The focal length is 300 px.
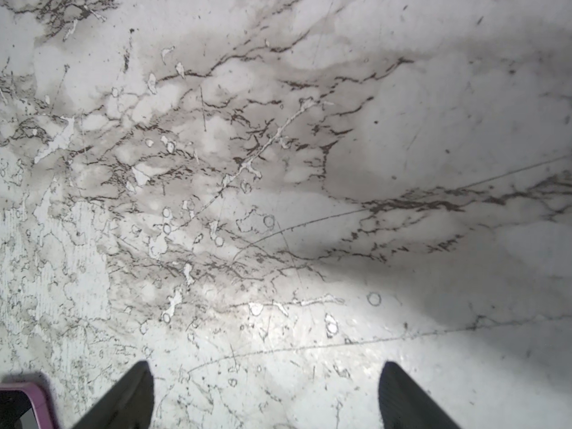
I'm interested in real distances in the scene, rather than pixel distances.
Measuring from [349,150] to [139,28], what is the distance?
12.4 centimetres

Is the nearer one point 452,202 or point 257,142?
point 452,202

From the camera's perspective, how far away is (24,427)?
211mm

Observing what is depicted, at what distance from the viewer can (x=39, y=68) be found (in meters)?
0.181

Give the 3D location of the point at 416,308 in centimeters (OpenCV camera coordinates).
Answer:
(5.0, 3.4, 12.1)

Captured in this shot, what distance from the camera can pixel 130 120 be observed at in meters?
0.160

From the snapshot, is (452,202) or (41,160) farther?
(41,160)

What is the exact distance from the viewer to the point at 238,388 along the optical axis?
0.506 ft

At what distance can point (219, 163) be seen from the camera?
5.67 inches

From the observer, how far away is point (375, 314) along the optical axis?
127mm

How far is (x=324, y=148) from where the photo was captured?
126mm

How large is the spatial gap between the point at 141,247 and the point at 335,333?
112mm

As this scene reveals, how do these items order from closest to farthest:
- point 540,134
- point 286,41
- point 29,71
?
1. point 540,134
2. point 286,41
3. point 29,71

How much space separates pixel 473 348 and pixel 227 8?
16.4 cm

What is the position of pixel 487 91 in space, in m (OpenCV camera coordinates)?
(0.067, -0.039, 0.106)

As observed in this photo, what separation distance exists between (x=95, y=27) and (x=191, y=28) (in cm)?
6.6

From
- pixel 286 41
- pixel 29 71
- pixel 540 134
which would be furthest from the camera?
pixel 29 71

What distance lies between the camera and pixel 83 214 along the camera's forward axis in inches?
7.11

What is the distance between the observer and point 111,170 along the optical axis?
0.553 feet

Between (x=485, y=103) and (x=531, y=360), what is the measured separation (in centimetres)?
8.4

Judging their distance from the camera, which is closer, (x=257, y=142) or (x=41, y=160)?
(x=257, y=142)

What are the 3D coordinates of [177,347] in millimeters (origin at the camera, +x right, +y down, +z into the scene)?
(-60, 69, 165)

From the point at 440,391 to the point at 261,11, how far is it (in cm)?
16.2
